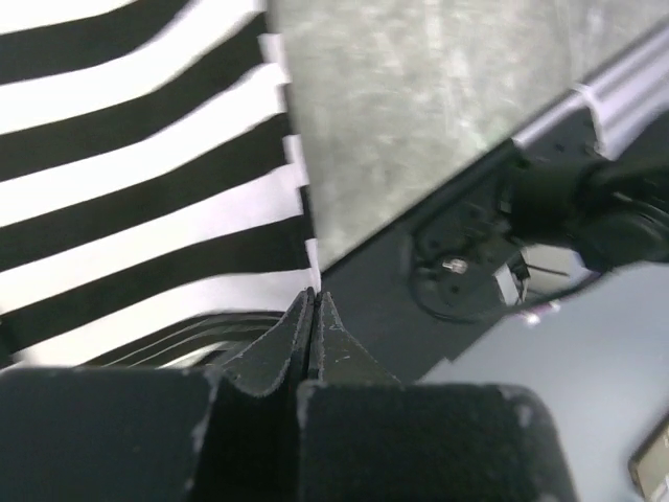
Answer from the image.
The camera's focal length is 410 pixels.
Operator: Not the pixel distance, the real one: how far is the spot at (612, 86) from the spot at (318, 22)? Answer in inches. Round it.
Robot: In the real scene, the spot at (612, 86) and the spot at (318, 22) are separated by 11 inches, point to point.
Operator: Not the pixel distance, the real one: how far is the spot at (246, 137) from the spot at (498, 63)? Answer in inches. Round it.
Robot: In the real scene, the spot at (246, 137) and the spot at (498, 63) are separated by 8 inches, point to point.
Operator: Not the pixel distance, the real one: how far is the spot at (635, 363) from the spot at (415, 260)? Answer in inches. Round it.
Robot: In the real scene, the spot at (635, 363) and the spot at (415, 260) are separated by 13 inches, point to point.
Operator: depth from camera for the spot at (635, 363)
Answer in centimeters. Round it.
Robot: In camera coordinates, the spot at (635, 363) has a depth of 44 centimeters.
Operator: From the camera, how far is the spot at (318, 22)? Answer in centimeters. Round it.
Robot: Along the camera's viewing axis, the spot at (318, 22) is 24 centimeters out.
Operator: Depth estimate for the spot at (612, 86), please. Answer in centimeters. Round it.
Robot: The range from the camera to the spot at (612, 86) is 35 centimeters.
